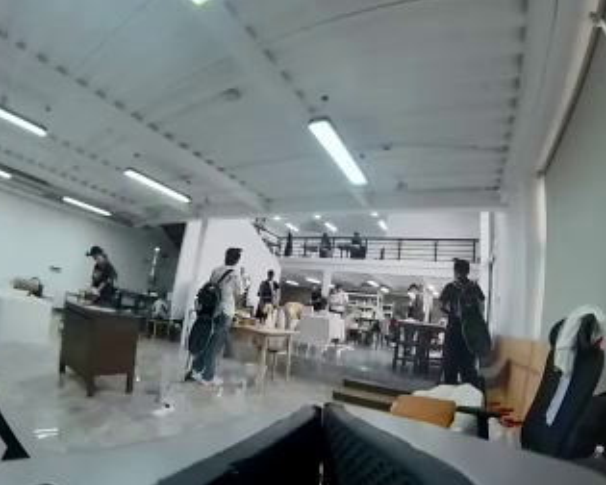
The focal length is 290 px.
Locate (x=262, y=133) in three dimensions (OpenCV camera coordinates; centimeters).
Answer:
(-54.9, -146.3, 378.6)

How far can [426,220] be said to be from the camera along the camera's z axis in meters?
4.960

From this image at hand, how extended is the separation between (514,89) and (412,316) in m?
3.901

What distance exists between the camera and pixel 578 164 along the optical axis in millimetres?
1794

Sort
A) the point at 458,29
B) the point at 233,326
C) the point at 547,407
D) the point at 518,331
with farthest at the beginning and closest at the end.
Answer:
the point at 233,326, the point at 518,331, the point at 458,29, the point at 547,407

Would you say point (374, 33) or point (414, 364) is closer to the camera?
point (374, 33)

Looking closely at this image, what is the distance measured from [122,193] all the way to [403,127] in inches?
239.70

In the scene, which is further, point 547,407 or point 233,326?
point 233,326

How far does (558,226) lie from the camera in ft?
7.141

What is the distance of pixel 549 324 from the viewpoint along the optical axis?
6.808 feet

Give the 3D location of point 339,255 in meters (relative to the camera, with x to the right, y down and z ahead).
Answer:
(0.668, 0.227, 5.253)

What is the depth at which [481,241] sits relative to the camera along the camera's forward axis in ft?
14.379

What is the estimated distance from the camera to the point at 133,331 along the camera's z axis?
3.020 m

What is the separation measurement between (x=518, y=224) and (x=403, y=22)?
266.3 cm

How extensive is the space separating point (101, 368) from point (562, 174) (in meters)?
5.123

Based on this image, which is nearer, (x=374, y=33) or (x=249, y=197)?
(x=374, y=33)

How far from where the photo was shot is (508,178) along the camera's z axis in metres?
3.371

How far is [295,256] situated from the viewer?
210.34 inches

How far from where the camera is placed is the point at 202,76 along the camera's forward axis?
9.389ft

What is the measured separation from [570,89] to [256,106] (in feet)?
10.399

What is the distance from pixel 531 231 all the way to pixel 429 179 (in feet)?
6.164

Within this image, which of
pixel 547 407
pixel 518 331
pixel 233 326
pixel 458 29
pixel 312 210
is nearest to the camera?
pixel 547 407

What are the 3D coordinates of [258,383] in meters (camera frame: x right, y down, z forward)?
(-0.659, 2.042, 3.920)
